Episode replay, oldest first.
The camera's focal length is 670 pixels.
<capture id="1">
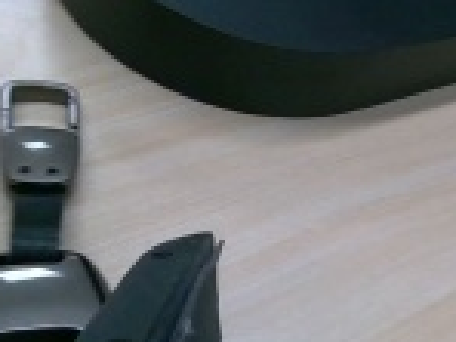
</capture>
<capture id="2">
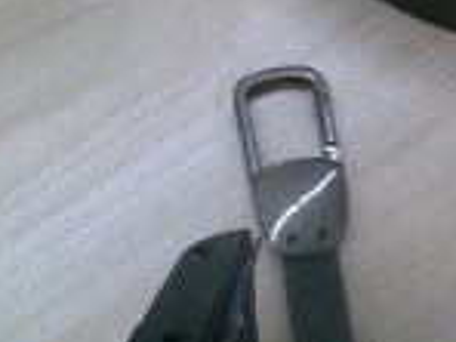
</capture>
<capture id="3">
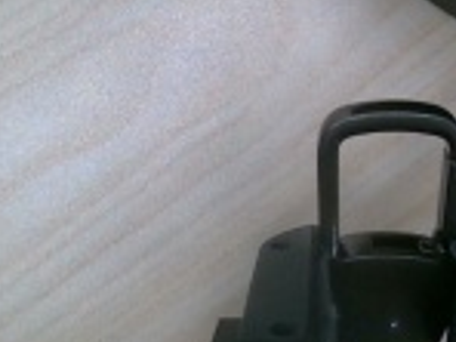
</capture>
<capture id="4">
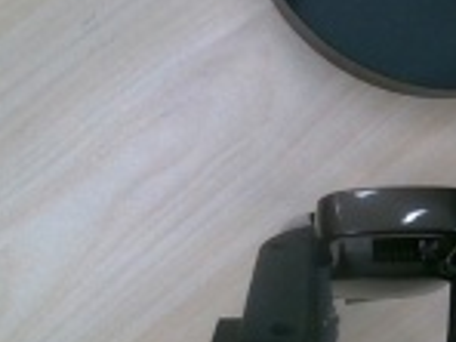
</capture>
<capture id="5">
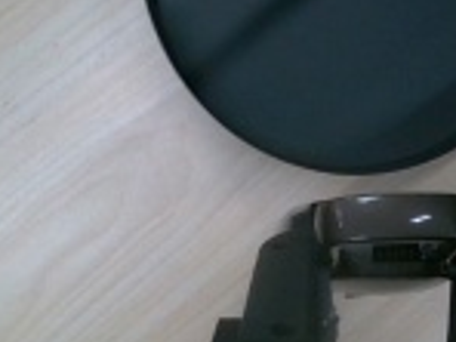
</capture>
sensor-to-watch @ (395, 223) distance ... 85 millimetres
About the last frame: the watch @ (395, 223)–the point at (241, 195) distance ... 185 millimetres
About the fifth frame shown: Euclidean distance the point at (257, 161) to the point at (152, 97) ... 47 millimetres
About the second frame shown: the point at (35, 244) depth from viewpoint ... 152 millimetres
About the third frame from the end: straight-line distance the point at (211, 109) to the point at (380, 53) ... 37 millimetres
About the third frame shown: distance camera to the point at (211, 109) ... 141 millimetres
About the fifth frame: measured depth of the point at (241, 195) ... 269 millimetres
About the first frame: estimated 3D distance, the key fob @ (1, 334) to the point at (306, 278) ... 84 millimetres
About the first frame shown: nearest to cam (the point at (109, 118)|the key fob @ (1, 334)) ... the key fob @ (1, 334)
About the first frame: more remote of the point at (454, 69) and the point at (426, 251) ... the point at (454, 69)
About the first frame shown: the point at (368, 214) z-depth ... 211 millimetres
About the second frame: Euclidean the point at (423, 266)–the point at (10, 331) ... 92 millimetres
